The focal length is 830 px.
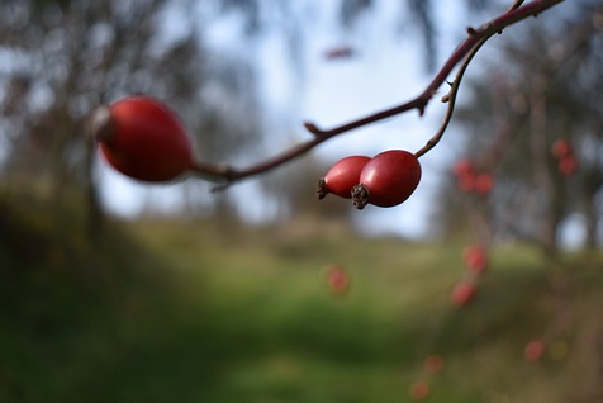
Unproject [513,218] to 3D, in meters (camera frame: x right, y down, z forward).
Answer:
(0.97, 0.08, 3.74)

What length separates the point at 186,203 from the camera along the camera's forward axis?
52.7 ft

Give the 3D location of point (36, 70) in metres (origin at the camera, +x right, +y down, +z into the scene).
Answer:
(-2.56, -1.27, 8.08)

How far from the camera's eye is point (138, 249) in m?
9.12

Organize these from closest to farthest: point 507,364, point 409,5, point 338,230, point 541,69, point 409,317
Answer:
point 541,69
point 409,5
point 507,364
point 409,317
point 338,230

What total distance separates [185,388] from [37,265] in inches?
71.7

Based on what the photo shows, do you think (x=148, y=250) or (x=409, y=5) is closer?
(x=409, y=5)

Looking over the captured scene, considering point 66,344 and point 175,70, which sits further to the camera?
point 175,70

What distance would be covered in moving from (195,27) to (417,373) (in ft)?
14.9

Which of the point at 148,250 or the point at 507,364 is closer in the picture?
the point at 507,364

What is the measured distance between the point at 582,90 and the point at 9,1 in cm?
488

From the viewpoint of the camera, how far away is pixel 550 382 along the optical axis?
505 centimetres

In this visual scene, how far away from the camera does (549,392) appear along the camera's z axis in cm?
487

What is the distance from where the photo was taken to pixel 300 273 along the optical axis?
11.7 m

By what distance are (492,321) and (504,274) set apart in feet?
3.94

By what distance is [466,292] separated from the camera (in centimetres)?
282

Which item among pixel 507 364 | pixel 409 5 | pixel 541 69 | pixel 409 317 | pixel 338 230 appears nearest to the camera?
pixel 541 69

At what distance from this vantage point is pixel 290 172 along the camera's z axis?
19.5 metres

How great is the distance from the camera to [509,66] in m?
4.43

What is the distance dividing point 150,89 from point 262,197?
30.2ft

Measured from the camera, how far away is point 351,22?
5700mm

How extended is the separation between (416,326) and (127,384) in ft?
10.5

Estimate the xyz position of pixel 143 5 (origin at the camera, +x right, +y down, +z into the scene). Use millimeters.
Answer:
(-1683, -2090, 8881)
